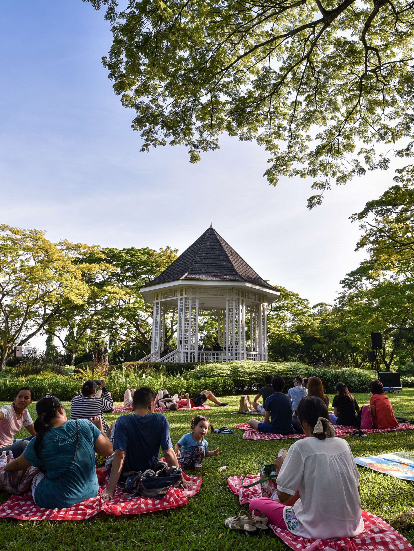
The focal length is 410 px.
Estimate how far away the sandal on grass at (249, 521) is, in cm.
301.8
